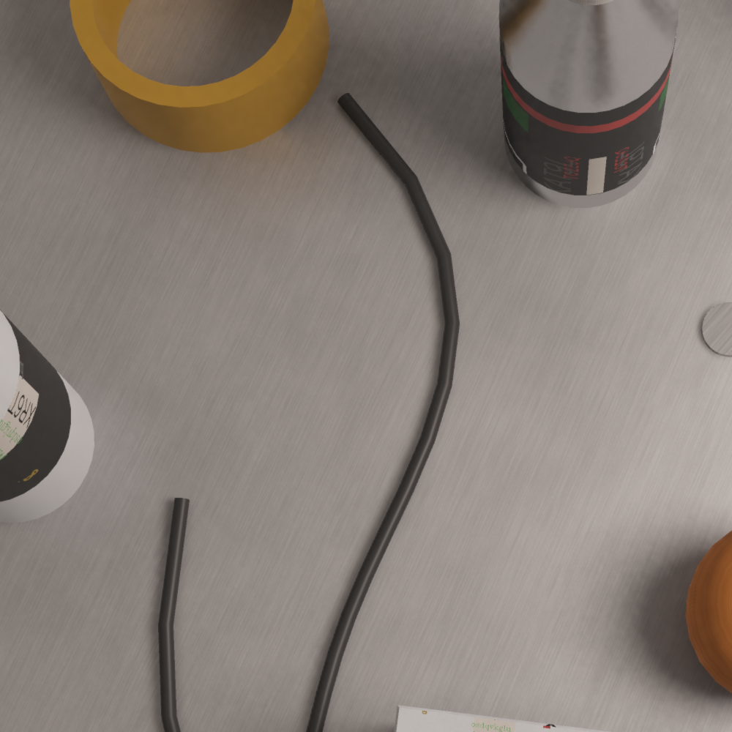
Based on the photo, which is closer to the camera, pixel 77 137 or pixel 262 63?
pixel 262 63

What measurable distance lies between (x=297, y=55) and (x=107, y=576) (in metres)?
0.204

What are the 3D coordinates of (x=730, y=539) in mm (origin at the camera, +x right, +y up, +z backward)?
(124, -59, -699)

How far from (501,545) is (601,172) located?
14.0cm

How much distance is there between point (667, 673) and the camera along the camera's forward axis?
732 millimetres

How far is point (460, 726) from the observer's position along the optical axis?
0.656 metres

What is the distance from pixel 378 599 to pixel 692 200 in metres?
0.191

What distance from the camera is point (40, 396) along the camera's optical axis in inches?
27.02

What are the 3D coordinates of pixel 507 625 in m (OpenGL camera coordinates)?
(0.051, -0.094, -0.741)

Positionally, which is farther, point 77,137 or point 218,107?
point 77,137

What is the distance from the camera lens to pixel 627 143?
0.720 m

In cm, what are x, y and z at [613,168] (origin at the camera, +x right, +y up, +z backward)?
(8.9, 7.1, -73.9)

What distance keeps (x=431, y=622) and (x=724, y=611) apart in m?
0.113

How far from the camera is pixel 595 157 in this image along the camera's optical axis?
72.3 centimetres

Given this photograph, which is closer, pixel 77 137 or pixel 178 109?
pixel 178 109

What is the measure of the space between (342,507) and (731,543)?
146 mm

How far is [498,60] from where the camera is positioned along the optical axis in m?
0.794

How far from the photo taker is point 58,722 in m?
0.745

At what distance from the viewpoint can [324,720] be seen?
73.4 centimetres

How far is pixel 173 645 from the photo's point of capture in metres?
0.745

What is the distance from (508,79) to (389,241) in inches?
4.08
